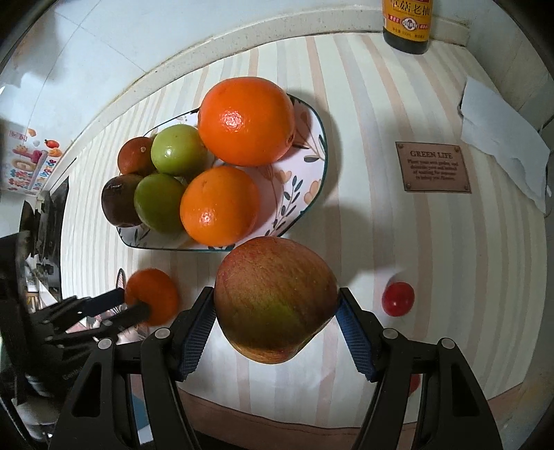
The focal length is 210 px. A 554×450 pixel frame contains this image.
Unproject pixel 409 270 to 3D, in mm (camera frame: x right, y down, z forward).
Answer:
(107, 29, 147)

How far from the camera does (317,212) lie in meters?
0.18

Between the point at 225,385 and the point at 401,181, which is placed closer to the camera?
the point at 401,181

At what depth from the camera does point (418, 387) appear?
4.93 inches

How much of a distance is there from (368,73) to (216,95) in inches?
6.87

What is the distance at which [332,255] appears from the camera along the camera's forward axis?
0.553 ft

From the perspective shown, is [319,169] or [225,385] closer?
[319,169]

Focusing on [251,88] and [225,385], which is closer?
[251,88]

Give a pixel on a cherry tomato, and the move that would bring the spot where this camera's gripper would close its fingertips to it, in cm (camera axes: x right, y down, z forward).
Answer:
(398, 298), offset (8.7, 1.0, 0.2)

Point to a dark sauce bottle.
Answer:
(407, 24)

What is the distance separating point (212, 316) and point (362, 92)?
237 mm

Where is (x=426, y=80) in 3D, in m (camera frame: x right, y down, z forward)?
(0.173, -0.179, 0.150)

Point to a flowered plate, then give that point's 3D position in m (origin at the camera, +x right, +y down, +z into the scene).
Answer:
[311, 166], at (0.028, -0.054, 0.162)

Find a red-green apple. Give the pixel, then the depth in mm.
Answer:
(273, 301), 83 mm

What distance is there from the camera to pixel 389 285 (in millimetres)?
143

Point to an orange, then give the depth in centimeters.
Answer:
[155, 294], 17.7 centimeters

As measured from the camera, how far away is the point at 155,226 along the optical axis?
17.6cm

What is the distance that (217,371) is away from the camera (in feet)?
0.62

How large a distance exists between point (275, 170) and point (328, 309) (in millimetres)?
132

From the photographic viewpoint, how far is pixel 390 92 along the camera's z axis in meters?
0.16

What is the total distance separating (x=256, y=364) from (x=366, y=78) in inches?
12.58

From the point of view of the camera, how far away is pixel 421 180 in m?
0.15
